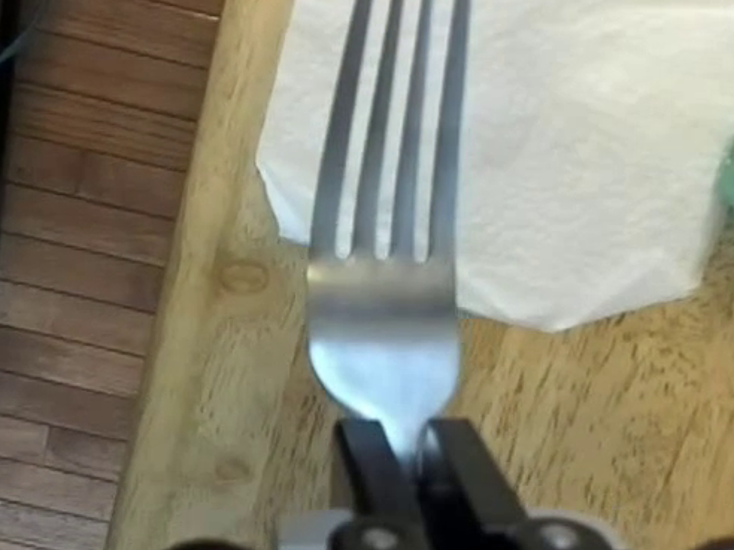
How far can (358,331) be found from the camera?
0.195 m

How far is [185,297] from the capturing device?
35.6cm

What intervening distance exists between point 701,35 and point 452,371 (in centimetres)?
20.1

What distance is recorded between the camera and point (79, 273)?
4.224ft

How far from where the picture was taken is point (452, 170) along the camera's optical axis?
203 millimetres

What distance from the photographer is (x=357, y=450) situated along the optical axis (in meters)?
0.154

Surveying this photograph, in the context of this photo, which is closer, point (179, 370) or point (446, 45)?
point (446, 45)

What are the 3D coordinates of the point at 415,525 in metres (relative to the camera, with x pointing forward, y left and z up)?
(0.133, -0.006, -0.030)

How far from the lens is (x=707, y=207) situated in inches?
14.34

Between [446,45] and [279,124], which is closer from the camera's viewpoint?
[446,45]

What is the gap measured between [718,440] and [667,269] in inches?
2.45

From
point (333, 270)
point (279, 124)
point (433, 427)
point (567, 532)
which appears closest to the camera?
point (567, 532)

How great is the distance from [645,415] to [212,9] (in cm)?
95.0

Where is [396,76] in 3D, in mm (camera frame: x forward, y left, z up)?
(206, -5, 36)

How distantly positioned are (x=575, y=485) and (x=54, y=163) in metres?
0.991

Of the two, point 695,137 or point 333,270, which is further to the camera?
point 695,137

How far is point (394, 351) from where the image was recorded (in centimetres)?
19.5

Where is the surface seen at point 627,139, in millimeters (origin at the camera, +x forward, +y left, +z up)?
(357, -79, 41)

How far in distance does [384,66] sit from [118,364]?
116.9 cm

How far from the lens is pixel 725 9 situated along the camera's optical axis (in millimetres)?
354

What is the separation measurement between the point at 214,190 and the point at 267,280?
0.034 m

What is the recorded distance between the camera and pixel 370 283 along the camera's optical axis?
0.646ft

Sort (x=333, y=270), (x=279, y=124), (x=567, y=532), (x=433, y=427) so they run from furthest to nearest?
(x=279, y=124) → (x=333, y=270) → (x=433, y=427) → (x=567, y=532)
